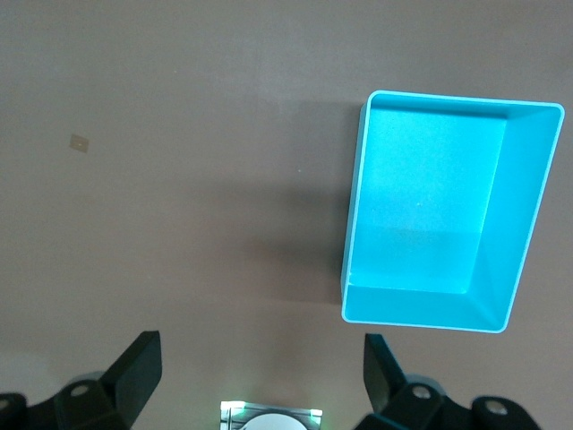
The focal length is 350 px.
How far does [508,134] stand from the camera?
0.514 meters

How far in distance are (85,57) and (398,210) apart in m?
0.537

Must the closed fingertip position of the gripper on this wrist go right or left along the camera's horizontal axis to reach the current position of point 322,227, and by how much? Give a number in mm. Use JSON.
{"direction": "right", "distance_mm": 67}

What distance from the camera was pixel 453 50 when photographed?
495 millimetres

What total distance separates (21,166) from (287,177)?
0.437m

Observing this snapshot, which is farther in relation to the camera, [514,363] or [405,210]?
[514,363]

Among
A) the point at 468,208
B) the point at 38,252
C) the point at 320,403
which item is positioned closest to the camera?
the point at 468,208

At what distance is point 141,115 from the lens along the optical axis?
1.752 ft

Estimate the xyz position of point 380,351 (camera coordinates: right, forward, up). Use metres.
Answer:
(0.034, 0.129, -0.050)

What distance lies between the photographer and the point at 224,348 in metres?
0.640

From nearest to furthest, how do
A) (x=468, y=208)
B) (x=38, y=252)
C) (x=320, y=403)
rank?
(x=468, y=208)
(x=38, y=252)
(x=320, y=403)

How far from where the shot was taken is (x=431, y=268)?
58.6cm

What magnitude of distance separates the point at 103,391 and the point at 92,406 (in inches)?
0.44

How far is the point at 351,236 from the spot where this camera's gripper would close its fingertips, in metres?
0.326

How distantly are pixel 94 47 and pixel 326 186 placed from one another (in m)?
0.406

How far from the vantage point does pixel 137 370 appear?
126 mm

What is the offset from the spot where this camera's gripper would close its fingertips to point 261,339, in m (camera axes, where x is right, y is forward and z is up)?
(-0.038, 0.469, -0.165)

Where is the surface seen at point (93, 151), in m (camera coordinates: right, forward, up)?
(-0.313, 0.551, 0.104)

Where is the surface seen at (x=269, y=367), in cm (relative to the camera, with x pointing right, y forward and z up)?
(-3.5, 64.9, -28.4)

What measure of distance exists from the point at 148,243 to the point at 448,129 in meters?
0.518

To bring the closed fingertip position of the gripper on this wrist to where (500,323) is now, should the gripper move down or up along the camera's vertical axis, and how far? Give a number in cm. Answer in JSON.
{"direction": "down", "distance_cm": 9.8}

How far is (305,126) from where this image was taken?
530 millimetres

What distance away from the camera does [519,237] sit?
47.4cm

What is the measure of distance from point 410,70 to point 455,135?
0.120 m

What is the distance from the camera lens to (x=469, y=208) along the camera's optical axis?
55.6 centimetres

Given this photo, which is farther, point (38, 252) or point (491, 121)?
point (38, 252)

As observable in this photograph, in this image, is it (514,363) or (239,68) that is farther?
(514,363)
